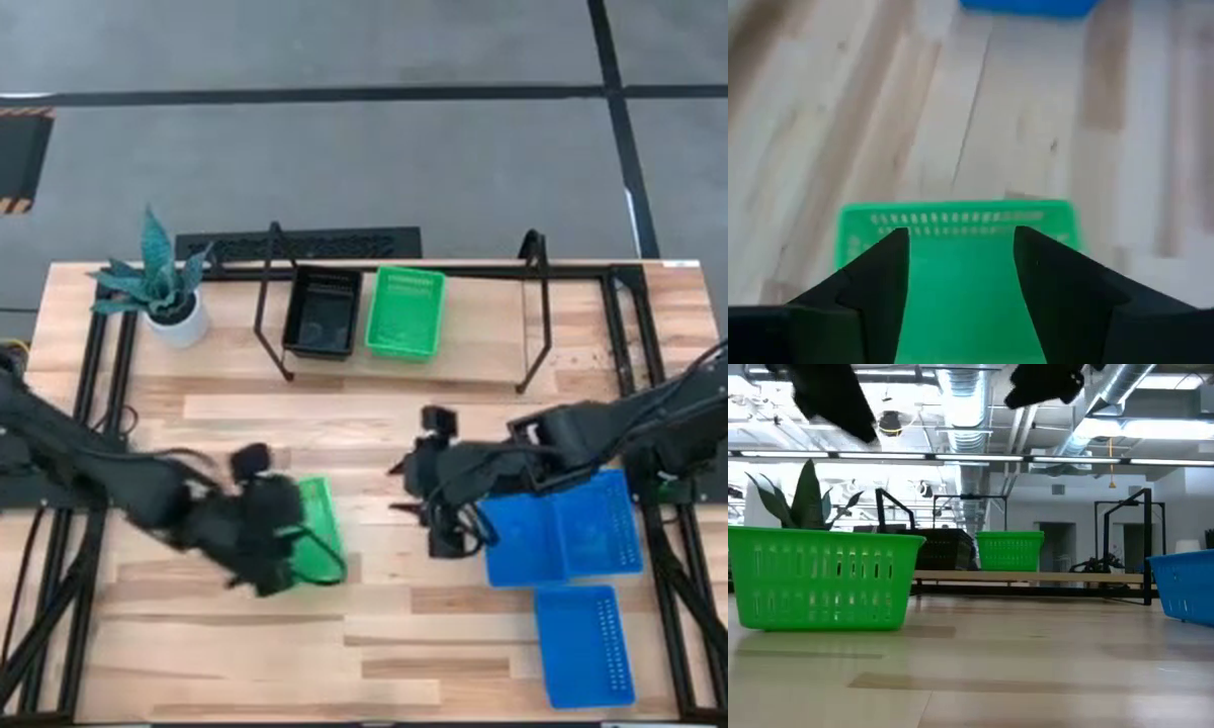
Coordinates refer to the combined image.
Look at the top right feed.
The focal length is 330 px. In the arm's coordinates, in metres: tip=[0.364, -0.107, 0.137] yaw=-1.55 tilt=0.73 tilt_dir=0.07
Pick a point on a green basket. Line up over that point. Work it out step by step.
Green basket: at (957, 273)
Spot straight below the gripper: (954, 281)
Error right in the picture ≈ 0.002 m
Error up in the picture ≈ 0.006 m
Picture right, in the arm's axes = (cos(yaw), sin(yaw)) = (cos(-1.55), sin(-1.55)) = (0.021, -1.000)
Picture up, in the arm's axes = (-sin(yaw), cos(yaw)) = (1.000, 0.021)
Move = error right · picture right + error up · picture up = 0.002 · (0.021, -1.000) + 0.006 · (1.000, 0.021) = (0.006, -0.002) m
Goal = tip + move = (0.364, -0.107) + (0.006, -0.002) = (0.370, -0.109) m
Length of the move = √(0.006² + (-0.002)²) = 0.006 m
Lined up before moving (within 0.02 m)? 0.006 < 0.02, so yes
